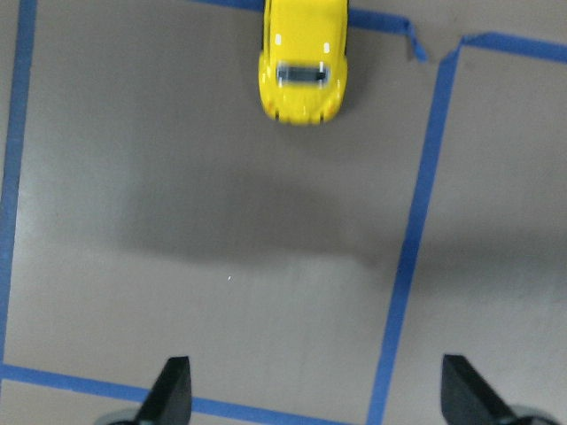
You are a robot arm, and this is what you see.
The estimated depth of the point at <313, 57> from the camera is 20.1 cm.
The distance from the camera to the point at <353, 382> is 25.5 cm.
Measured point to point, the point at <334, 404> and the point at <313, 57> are 20.5 cm apart.
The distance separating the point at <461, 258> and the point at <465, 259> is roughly 0.3 cm.
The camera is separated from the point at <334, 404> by 25.7 cm.
